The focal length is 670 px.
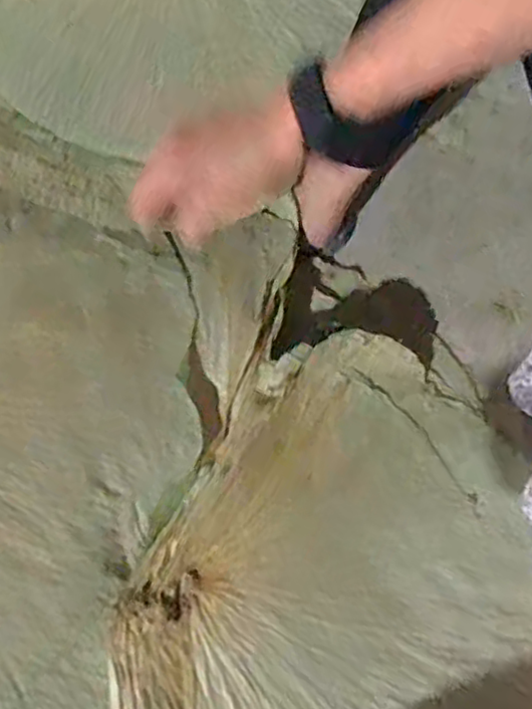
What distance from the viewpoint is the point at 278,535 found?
0.585m

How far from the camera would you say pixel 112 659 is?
1.783 feet

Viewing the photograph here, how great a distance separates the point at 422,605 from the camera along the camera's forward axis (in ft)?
1.959

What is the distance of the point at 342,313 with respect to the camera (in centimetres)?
67.7

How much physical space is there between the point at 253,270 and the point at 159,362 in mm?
127

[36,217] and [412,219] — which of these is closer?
[36,217]

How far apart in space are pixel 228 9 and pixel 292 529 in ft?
1.518

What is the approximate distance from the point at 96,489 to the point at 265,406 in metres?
0.155

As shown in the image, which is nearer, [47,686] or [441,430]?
[47,686]

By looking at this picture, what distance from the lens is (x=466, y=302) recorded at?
678mm

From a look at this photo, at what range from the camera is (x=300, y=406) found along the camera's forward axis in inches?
23.42

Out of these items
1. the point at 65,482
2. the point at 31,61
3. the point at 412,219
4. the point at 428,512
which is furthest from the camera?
the point at 412,219

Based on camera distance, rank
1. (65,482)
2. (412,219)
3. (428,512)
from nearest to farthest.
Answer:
(65,482) < (428,512) < (412,219)

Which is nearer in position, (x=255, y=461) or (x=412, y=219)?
(x=255, y=461)

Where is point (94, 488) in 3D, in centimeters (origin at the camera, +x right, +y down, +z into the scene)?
(-13.1, 10.1, 51.7)

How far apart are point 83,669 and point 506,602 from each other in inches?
13.84

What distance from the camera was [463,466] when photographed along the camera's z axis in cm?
63.7

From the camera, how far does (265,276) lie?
24.03 inches

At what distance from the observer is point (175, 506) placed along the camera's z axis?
553mm

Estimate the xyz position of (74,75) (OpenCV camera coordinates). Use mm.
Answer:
(-167, -243, 563)

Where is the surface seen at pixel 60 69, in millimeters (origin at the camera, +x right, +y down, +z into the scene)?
(-179, -248, 561)

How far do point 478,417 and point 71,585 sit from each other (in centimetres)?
38.7

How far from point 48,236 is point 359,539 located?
0.366m
